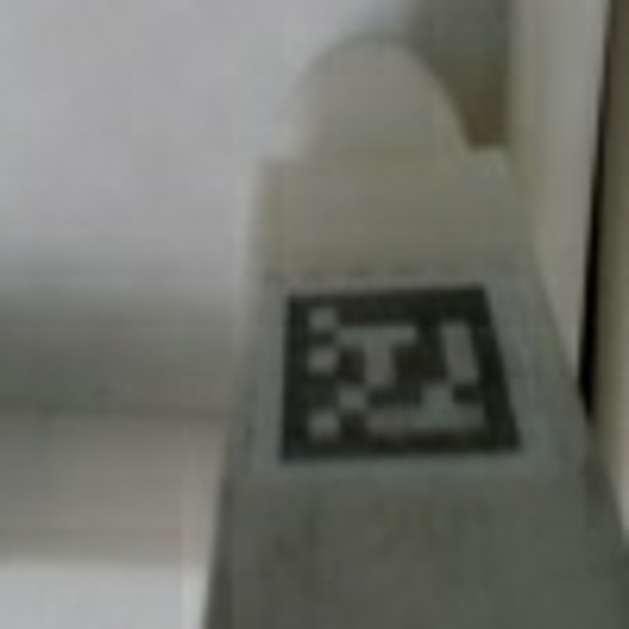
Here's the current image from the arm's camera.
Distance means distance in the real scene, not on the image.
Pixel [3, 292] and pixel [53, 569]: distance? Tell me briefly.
0.028 m
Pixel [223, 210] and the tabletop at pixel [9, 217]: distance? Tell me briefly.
0.031 m
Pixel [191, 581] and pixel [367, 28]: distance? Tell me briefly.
0.050 m
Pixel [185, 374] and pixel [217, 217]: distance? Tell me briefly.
0.015 m
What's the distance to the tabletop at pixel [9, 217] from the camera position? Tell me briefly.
That's 0.147 m.
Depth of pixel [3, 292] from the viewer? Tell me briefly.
That's 0.150 m.
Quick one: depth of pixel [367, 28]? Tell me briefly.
It's roughly 0.141 m from the lens.
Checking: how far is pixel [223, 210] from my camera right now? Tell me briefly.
About 0.147 m from the camera.
